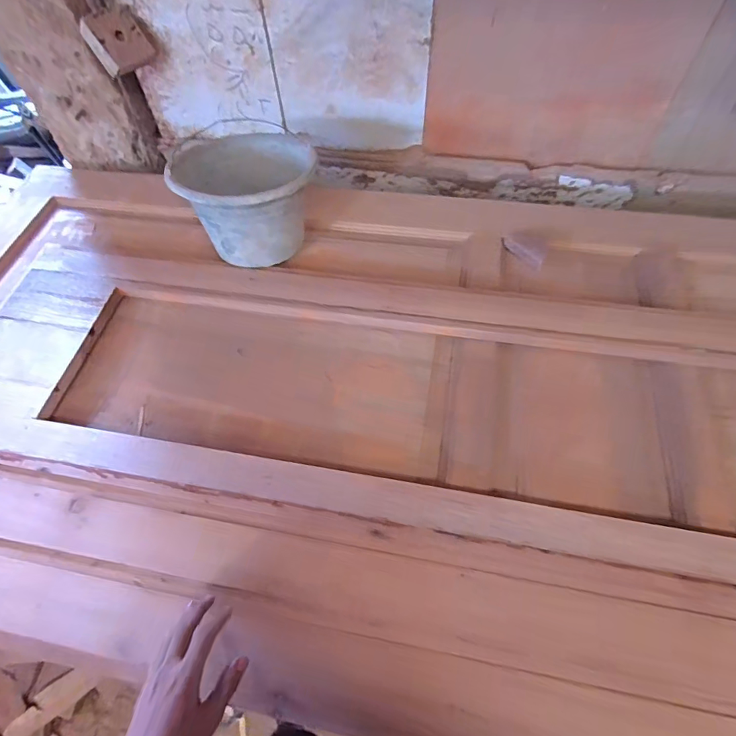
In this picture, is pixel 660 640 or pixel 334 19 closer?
pixel 660 640

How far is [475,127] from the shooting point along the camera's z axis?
96.3cm

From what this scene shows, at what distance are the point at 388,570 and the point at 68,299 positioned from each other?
706 mm

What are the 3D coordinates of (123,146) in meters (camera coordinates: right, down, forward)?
(-0.581, -0.527, 1.063)

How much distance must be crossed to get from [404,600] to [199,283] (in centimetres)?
62.6

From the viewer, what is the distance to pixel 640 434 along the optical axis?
0.64 metres

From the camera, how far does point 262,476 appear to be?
0.60 meters

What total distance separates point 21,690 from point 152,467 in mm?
1220

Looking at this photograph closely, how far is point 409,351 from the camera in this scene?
2.384 ft

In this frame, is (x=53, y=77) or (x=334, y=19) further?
(x=53, y=77)

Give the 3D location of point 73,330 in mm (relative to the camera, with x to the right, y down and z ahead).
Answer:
(-495, -64, 751)

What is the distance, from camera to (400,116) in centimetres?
95.2

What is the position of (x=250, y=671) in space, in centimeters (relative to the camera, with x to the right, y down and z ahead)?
(-13.3, 34.4, 50.5)

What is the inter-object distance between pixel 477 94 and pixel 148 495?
3.090 feet

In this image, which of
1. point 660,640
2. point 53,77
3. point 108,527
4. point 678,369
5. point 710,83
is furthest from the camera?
point 53,77

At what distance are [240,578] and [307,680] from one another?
0.443 ft

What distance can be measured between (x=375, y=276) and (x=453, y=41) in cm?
46.3

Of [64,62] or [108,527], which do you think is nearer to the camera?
[108,527]

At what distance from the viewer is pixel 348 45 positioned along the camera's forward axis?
33.83 inches

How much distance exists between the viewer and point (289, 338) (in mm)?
752

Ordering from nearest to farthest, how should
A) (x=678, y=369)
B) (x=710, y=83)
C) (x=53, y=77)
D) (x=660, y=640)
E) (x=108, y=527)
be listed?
(x=660, y=640), (x=108, y=527), (x=678, y=369), (x=710, y=83), (x=53, y=77)

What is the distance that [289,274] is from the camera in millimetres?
822

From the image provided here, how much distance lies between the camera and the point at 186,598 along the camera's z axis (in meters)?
0.53
